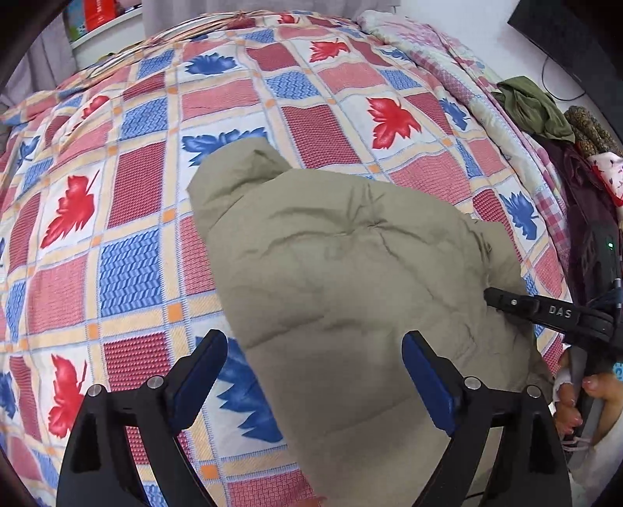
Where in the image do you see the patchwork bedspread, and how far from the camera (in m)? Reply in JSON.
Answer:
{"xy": [136, 195], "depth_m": 0.269}

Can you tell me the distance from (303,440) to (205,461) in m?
0.12

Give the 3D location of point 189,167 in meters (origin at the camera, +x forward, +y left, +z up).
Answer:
(0.288, 0.176, 0.142)

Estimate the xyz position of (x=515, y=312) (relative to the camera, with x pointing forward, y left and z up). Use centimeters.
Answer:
(16.8, -19.4, -4.3)

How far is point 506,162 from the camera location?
0.42 m

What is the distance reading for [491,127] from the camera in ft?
1.37

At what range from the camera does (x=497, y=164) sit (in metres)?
0.40

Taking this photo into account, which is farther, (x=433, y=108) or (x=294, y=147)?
(x=433, y=108)

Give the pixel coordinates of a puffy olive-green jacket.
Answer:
(351, 273)

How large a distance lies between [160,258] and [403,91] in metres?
0.58

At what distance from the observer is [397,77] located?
1.430 ft

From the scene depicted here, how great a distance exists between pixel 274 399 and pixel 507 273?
27.1 cm

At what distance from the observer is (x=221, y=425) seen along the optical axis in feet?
0.62

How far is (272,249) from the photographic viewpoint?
0.17 metres

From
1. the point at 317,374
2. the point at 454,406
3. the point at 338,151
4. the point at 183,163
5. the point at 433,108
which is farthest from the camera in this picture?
the point at 433,108

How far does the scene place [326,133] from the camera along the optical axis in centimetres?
35.0

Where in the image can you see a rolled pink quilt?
[428, 51]

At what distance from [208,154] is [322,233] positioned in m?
0.24

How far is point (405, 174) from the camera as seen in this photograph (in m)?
0.33

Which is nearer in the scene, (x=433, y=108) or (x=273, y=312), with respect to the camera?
(x=273, y=312)
